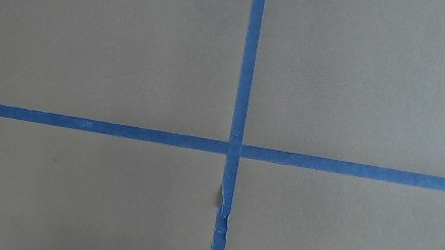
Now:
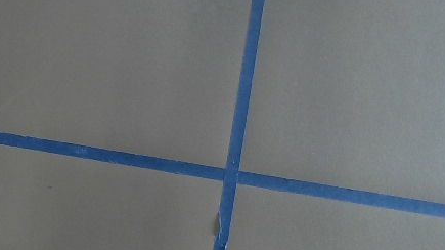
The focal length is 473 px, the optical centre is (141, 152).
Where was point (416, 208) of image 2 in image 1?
[416, 181]
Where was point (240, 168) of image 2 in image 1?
[243, 142]
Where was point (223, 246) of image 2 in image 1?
[226, 217]
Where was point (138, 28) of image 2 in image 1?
[144, 4]
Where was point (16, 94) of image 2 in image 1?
[23, 69]
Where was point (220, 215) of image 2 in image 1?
[223, 188]
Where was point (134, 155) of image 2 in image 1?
[139, 128]
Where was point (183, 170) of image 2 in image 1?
[187, 143]
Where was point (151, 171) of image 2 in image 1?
[156, 144]
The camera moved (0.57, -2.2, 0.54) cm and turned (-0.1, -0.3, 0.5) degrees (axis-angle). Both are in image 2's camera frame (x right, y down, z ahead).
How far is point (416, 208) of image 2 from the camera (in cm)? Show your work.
In image 1: (416, 181)
Lens distortion: small
With the camera's turn undone = (416, 181) rotated by (0.1, 0.3, -0.5) degrees = (420, 178)
Disparity in y = 178 - 208 = -30 px
Pixels from centre = 178 - 152 = 26 px
Depth = (focal length * move down - pixels from centre * move ahead) / disparity = (473 * (-2.2) - 26 * 0.54) / (-30) = (-1040.6 - 14.04) / (-30) = -1054.64 / (-30) = 35.2 cm
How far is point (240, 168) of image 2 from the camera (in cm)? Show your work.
In image 1: (243, 142)
Lens distortion: small
With the camera's turn undone = (243, 142) rotated by (0.1, 0.3, -0.5) degrees = (246, 140)
Disparity in y = 140 - 168 = -28 px
Pixels from centre = 140 - 152 = -12 px
Depth = (focal length * move down - pixels from centre * move ahead) / disparity = (473 * (-2.2) - (-12) * 0.54) / (-28) = (-1040.6 - (-6.48)) / (-28) = -1034.12 / (-28) = 36.9 cm
